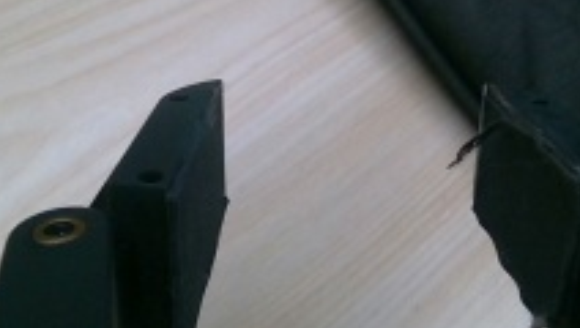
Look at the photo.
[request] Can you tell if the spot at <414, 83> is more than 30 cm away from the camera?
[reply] nope
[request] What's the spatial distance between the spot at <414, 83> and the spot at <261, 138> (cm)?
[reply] approximately 5.8 cm
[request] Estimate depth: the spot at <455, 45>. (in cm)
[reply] approximately 20.0 cm
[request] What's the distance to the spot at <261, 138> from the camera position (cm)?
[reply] approximately 18.3 cm
